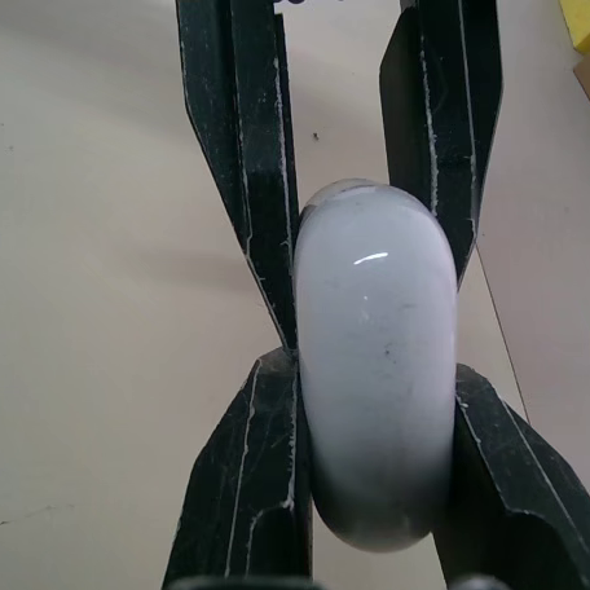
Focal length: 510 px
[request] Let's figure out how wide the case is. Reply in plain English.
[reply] It measures about 0.021 meters.
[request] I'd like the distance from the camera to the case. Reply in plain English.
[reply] The camera is 0.063 meters from the case.
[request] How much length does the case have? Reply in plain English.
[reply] I make the case about 0.053 meters.
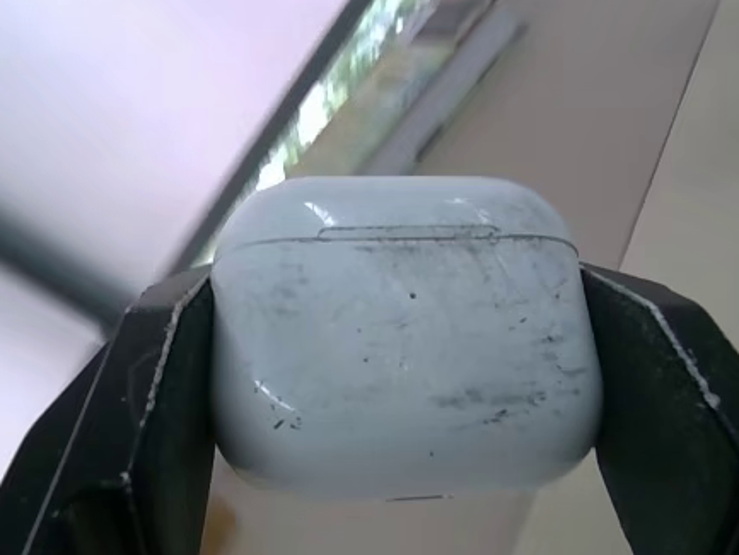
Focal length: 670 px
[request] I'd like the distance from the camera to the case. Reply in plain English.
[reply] The camera is 0.082 meters from the case.
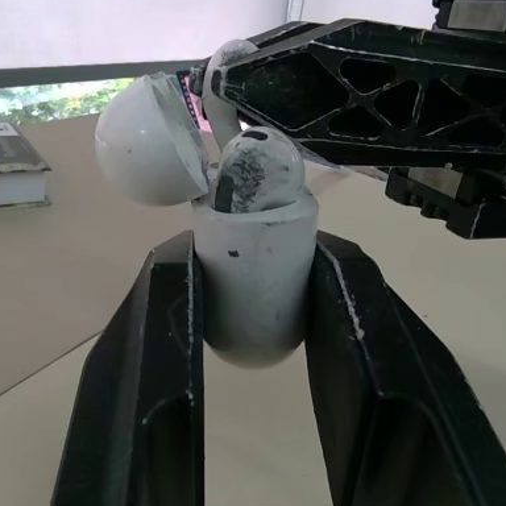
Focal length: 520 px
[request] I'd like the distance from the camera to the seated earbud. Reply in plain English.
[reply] The camera is 0.080 meters from the seated earbud.
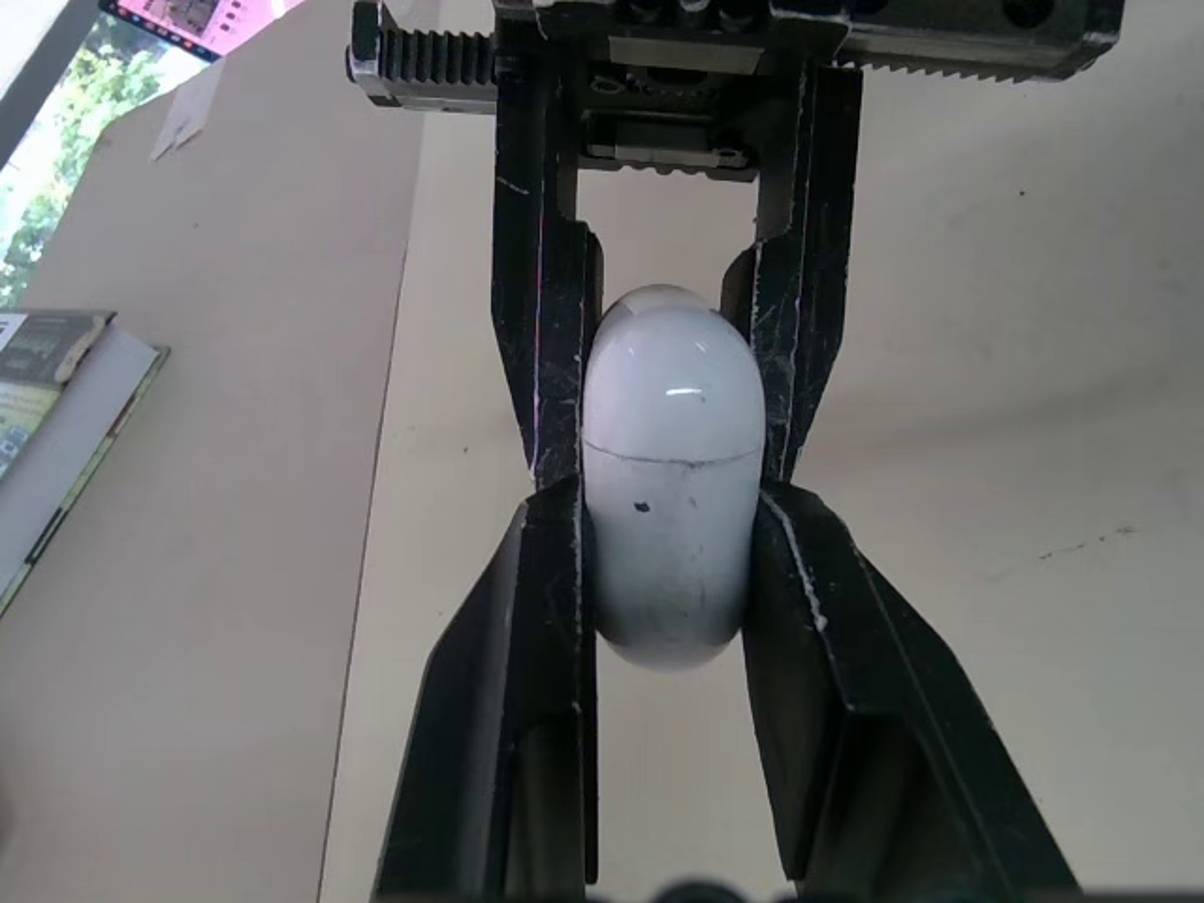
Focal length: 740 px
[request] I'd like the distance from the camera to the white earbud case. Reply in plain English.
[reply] The camera is 0.076 meters from the white earbud case.
